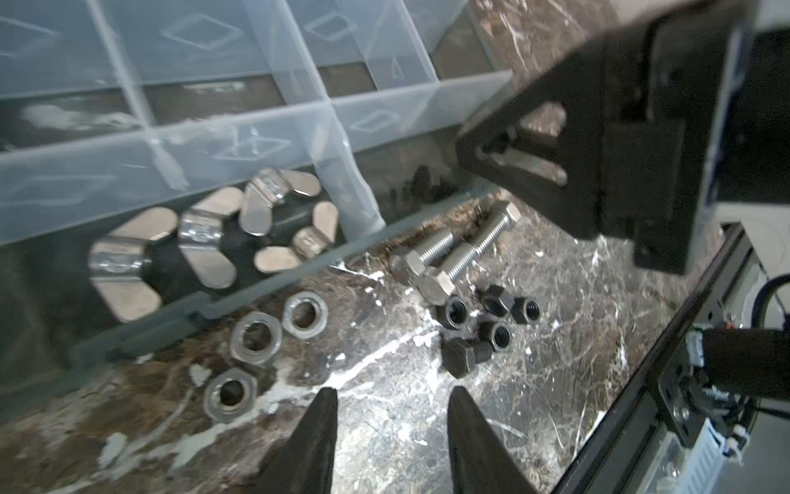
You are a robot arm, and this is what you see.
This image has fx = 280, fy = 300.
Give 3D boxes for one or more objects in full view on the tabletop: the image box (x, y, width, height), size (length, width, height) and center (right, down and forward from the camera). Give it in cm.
1. silver bolt: [389, 229, 64, 57], [5.1, 2.3, 2.4], [2.1, 0.6, 19.3] cm
2. black hex nut: [482, 284, 33, 33], [2.0, 1.3, 2.1], [7.4, 3.8, 21.1] cm

